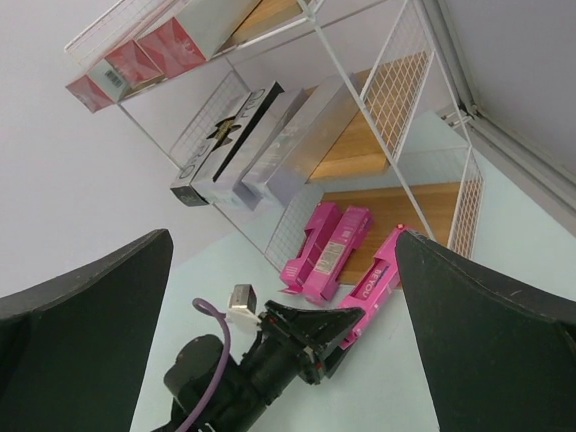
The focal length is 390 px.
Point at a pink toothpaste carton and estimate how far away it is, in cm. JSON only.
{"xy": [379, 281], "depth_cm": 50.1}
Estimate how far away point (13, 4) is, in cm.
57.5
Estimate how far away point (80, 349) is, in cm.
8.6
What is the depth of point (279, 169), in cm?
38.6
